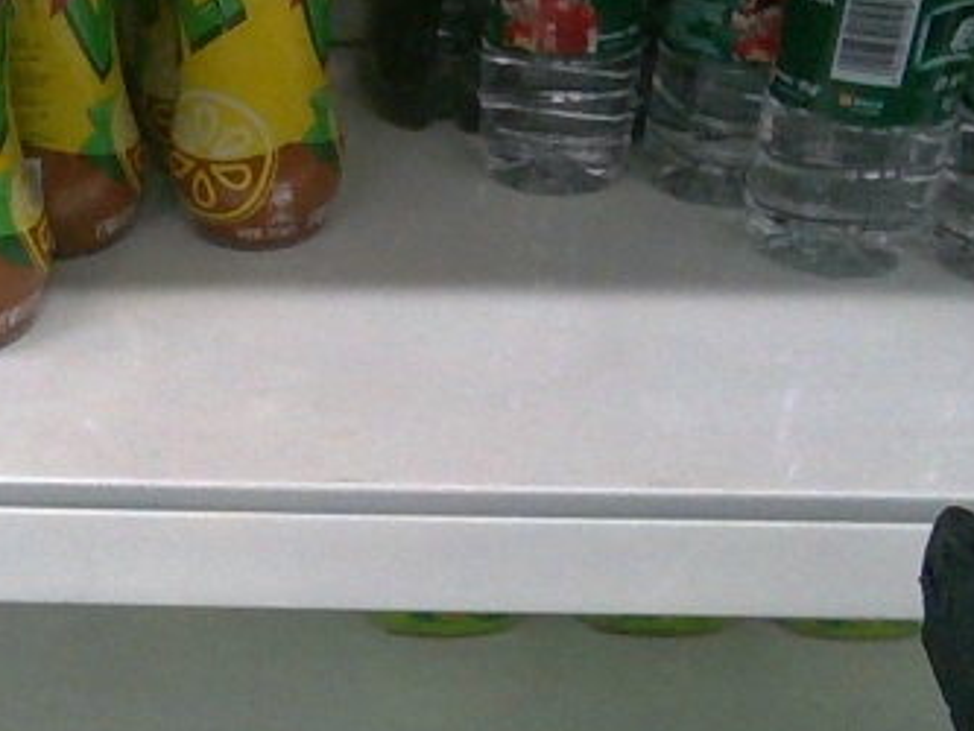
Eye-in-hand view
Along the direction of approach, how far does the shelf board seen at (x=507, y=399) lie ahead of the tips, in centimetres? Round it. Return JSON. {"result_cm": 23}
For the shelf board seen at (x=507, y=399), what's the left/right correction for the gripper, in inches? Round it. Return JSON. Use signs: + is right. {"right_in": 2}
